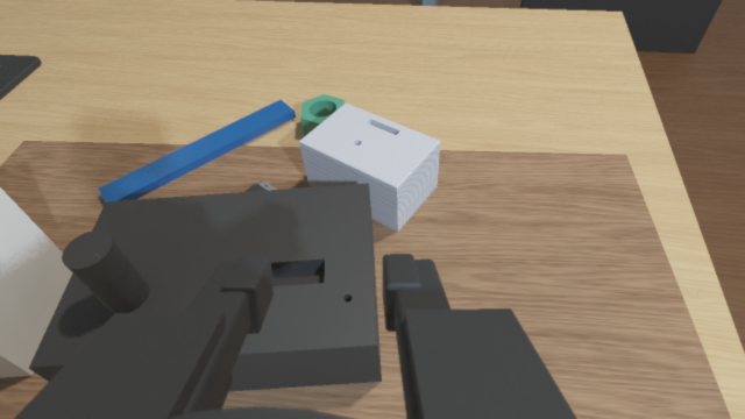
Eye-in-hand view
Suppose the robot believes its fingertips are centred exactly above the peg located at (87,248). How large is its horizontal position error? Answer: 13.8cm
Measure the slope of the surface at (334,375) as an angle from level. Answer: 90°
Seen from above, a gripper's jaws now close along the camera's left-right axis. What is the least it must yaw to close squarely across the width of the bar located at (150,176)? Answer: 54°
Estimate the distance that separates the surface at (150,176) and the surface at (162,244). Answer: 12.3cm
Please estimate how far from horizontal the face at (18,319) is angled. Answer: 90°
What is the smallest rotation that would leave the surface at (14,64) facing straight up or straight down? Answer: 0°
